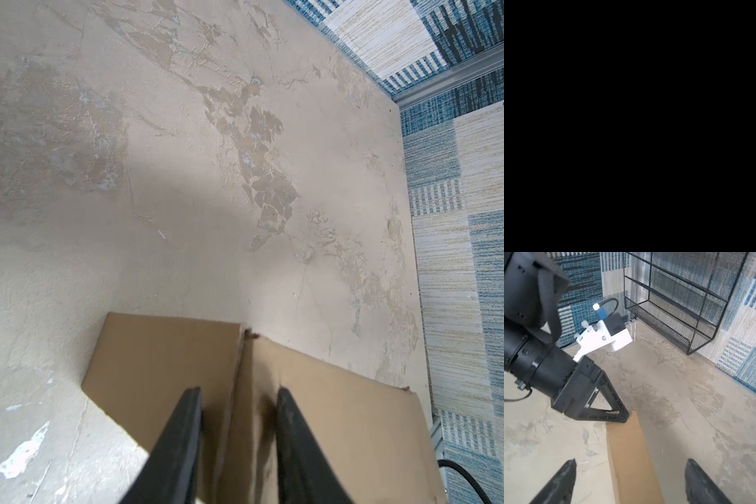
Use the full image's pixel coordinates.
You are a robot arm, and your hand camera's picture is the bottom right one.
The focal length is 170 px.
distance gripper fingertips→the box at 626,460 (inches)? 4.8 inches
